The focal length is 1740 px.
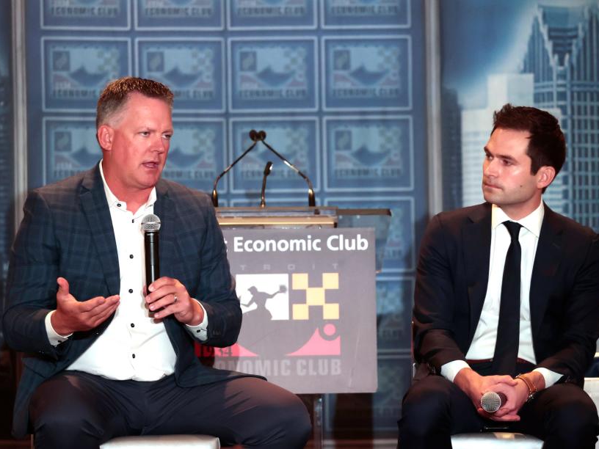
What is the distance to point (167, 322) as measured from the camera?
506cm

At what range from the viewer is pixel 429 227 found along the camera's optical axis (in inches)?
232

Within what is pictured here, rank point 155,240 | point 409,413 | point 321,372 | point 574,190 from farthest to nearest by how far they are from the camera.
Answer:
point 574,190 → point 321,372 → point 409,413 → point 155,240

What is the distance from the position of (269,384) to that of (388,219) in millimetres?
2156

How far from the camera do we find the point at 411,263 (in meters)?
10.4

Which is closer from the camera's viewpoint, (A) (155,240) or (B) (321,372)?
(A) (155,240)

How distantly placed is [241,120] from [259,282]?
4.04m

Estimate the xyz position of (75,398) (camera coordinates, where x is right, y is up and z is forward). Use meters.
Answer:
(-0.58, -0.45, 4.49)

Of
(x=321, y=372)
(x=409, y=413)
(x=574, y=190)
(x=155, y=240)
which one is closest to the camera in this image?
(x=155, y=240)

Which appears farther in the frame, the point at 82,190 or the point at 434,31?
the point at 434,31

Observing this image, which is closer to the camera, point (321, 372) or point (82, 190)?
point (82, 190)

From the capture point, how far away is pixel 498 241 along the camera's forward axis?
5.80 metres

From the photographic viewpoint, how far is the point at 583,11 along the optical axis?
10.3 m

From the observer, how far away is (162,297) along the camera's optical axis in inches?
173

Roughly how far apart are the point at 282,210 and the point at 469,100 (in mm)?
3808

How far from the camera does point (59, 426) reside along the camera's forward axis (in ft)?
14.2

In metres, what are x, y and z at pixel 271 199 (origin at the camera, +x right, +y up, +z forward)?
(-0.17, 0.15, 10.41)

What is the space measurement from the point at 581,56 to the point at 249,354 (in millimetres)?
4452

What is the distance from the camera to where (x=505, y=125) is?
19.1 feet

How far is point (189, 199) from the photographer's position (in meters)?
5.39

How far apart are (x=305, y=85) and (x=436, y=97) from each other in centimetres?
78

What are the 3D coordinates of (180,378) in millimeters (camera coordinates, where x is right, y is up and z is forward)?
(-343, -444, 5008)

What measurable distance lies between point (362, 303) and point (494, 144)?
961 mm
